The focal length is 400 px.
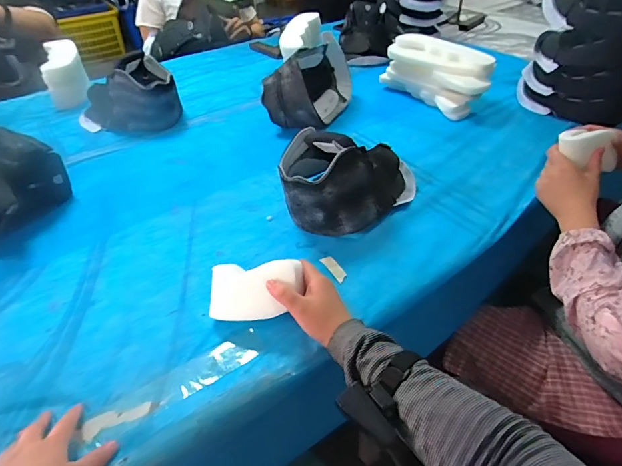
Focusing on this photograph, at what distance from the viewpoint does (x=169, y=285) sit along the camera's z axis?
25.18 inches

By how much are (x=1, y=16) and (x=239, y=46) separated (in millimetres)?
752

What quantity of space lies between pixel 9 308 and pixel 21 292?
0.034 m

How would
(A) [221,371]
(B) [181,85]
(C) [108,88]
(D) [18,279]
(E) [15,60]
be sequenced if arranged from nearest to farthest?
(A) [221,371]
(D) [18,279]
(C) [108,88]
(B) [181,85]
(E) [15,60]

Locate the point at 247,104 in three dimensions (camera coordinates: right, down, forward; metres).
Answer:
(-0.170, -0.343, 1.088)

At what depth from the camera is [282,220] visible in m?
0.744

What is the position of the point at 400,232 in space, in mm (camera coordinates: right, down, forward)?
(157, -2, 704)

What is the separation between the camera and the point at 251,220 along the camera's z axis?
2.411 feet

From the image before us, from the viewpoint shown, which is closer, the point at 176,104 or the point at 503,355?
the point at 503,355

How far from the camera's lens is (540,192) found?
0.642 m

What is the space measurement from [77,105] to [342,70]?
29.44 inches

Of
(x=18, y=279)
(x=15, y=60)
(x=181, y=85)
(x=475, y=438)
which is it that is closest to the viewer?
(x=475, y=438)

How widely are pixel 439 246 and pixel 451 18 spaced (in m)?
1.242

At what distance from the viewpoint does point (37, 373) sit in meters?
0.534

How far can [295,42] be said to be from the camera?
123.1cm

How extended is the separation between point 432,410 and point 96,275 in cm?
55.1

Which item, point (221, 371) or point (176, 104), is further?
point (176, 104)

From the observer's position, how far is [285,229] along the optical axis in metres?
0.723

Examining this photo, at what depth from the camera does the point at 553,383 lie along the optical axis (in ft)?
2.221

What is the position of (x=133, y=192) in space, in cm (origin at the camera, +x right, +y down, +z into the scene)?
(-35.7, -8.1, 83.2)

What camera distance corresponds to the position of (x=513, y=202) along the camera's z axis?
0.731 meters

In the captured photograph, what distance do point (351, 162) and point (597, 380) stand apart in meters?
0.539

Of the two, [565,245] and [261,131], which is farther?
[261,131]
